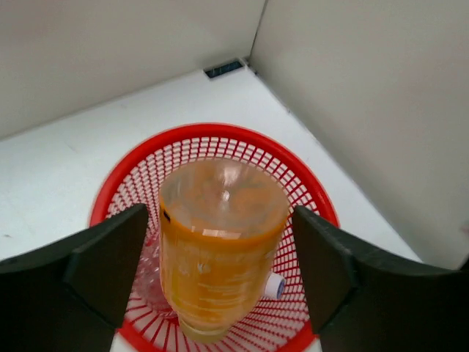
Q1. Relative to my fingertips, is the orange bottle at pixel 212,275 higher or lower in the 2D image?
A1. lower

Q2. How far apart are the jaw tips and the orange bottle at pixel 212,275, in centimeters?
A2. 3.2 cm

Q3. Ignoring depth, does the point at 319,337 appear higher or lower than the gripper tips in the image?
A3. lower

